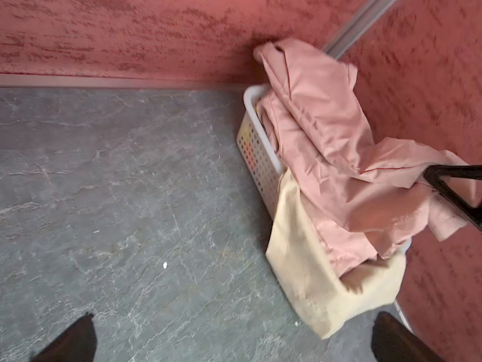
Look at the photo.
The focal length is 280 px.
- How far away is the pink shorts seen at (325, 146) from the hand's fingertips (cm)?
- approx 34.7 centimetres
- how much to nudge the hand left or right for the white basket seen at (255, 152)
Measure in cm.
- Just about 4.2 centimetres to the right.
- How much further along its pointing direction must the tool tip go to reach the level of the white basket seen at (255, 152) (cm)?
- 38.8 centimetres.
